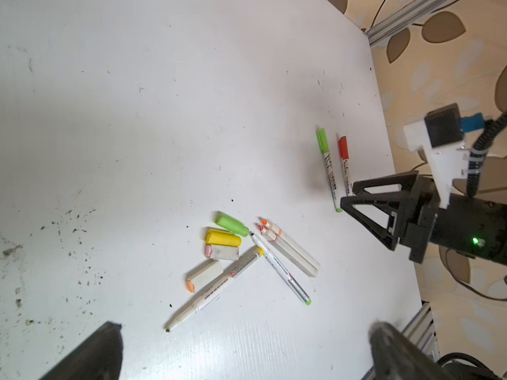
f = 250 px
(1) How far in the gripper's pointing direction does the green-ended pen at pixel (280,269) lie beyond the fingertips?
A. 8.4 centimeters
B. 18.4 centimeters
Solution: B
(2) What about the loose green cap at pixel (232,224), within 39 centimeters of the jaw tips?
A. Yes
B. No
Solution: A
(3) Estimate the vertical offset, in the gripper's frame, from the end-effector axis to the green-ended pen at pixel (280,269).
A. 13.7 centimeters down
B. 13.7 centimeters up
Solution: A
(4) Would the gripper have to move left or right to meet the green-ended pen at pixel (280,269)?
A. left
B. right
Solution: B
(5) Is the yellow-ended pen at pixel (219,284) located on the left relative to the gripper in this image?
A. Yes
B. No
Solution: A
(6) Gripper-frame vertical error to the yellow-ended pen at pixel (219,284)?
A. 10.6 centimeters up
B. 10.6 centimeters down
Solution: B
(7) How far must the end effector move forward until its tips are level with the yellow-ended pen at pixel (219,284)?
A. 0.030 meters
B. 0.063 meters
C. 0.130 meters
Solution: C
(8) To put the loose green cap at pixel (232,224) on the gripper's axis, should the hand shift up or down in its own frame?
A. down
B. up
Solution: A
